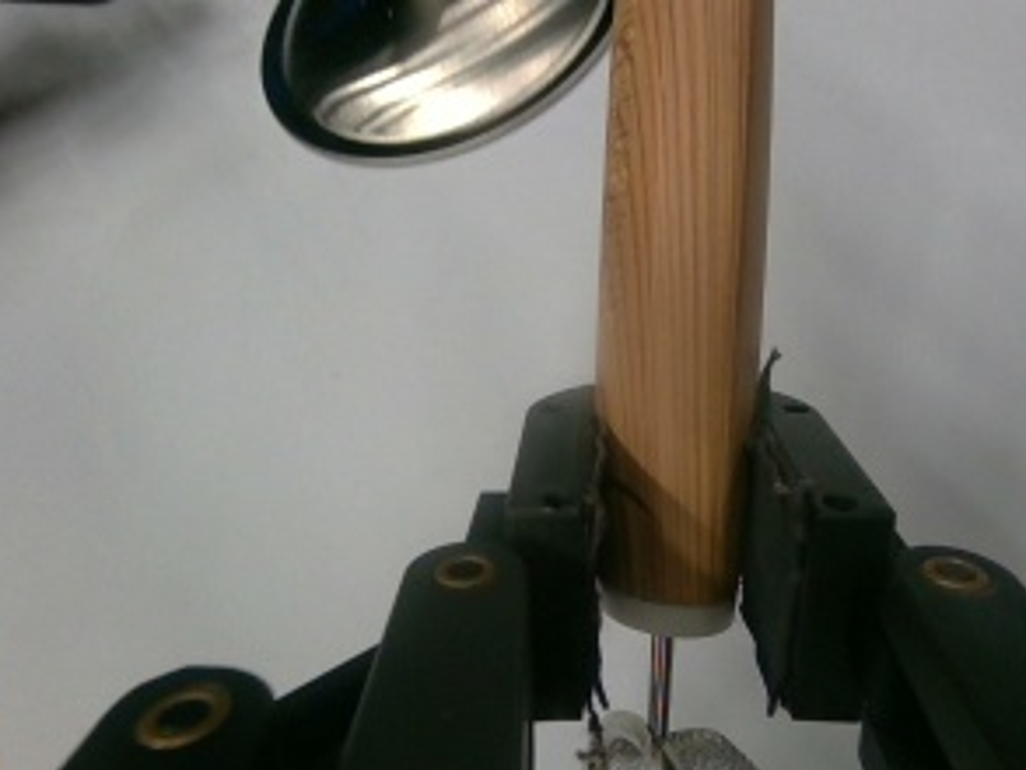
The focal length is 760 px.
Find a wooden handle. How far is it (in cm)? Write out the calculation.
Position in the image: (691, 43)
Opposite edges: (600, 312), (757, 320)
Size in pixels = sqrt((757 - 600)^2 + (320 - 312)^2) = 157 px
Real size: about 2.0 cm
Distance = focal length * real size / size in pixels = 760 * 2.0 / 157 = 9.7 cm
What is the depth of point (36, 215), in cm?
29.6
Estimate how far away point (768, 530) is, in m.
0.087
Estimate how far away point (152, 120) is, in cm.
29.9
